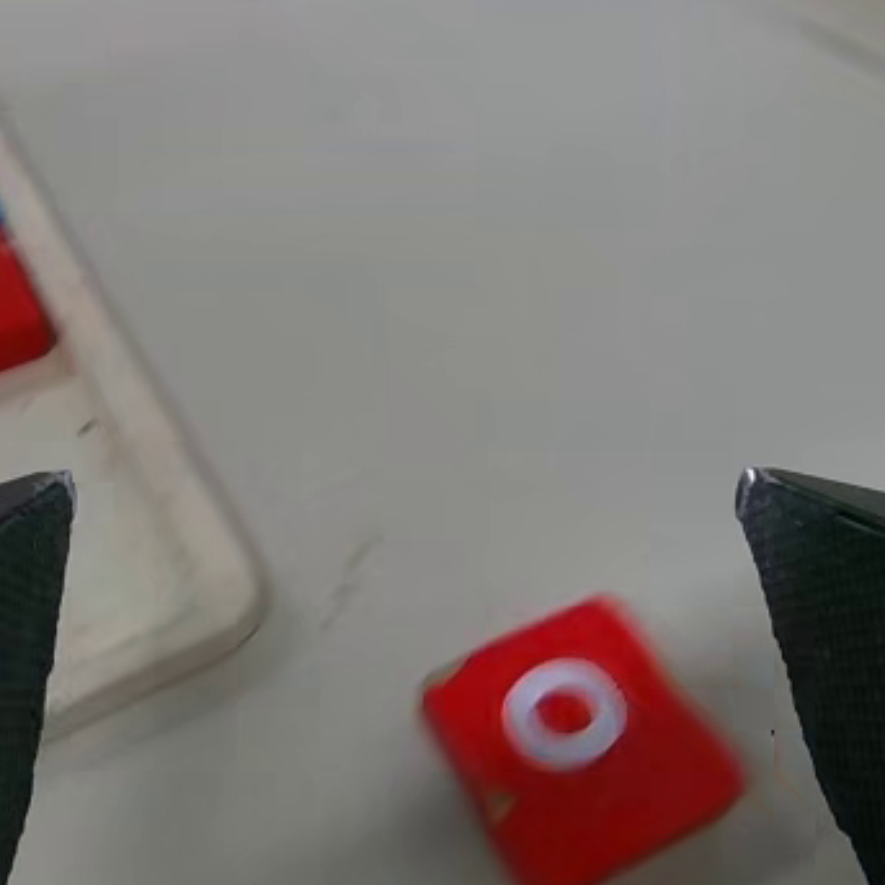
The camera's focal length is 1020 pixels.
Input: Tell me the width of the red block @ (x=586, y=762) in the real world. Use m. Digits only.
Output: 0.029
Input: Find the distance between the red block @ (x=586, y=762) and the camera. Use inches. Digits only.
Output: 4.7
